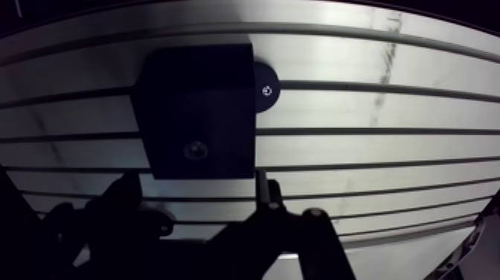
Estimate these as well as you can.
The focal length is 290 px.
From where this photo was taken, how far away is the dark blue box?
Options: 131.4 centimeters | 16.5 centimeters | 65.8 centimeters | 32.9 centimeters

16.5 centimeters

